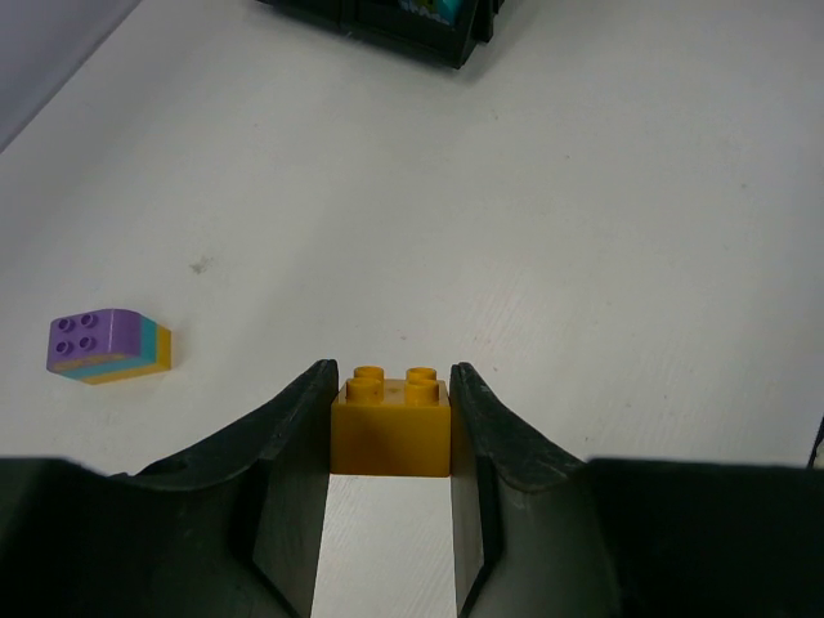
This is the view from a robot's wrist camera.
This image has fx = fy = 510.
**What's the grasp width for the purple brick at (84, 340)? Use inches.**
1.4 in

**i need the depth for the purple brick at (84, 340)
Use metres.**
0.325 m

